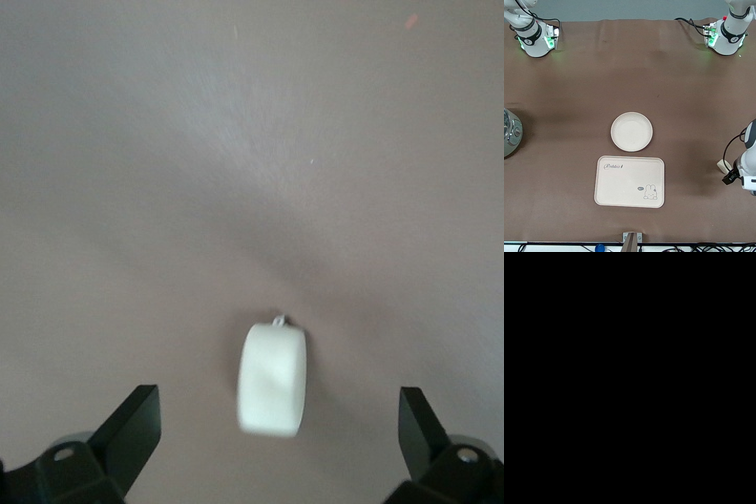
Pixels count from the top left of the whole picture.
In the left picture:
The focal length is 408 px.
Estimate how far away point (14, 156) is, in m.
0.261
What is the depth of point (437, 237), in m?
0.240
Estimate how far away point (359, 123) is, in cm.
23.8
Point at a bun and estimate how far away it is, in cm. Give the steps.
Location: (273, 378)
Endpoints: (268, 435), (275, 318)
Size in the image = √((275 − 268)² + (435 − 318)²) = 117 px
Physical size ≈ 6.8 cm
Distance from the camera = focal length × physical size ÷ size in the image = 408 × 6.8 ÷ 117 = 23.7 cm
